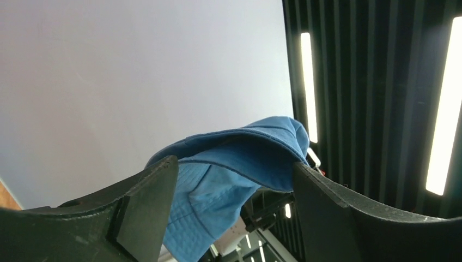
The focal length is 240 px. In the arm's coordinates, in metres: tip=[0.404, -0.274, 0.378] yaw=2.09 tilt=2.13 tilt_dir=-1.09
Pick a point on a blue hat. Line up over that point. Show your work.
Blue hat: pixel (234, 158)
Where the gripper would land: (234, 162)
Gap right in the picture ≈ -0.001 m
Gap up in the picture ≈ -0.003 m
Picture right, in the arm's axes = (cos(yaw), sin(yaw)) = (cos(2.09), sin(2.09)) = (-0.496, 0.868)
Picture up, in the arm's axes = (-sin(yaw), cos(yaw)) = (-0.868, -0.496)
Move = gap right × picture right + gap up × picture up = -0.001 × (-0.496, 0.868) + (-0.003) × (-0.868, -0.496) = (0.003, 0.001) m
New position = tip + move = (0.404, -0.274) + (0.003, 0.001) = (0.407, -0.273) m
Distance to move = √(0.003² + 0.001²) = 0.003 m
Lined up to begin with (within 0.02 m)? 0.003 < 0.02, so yes
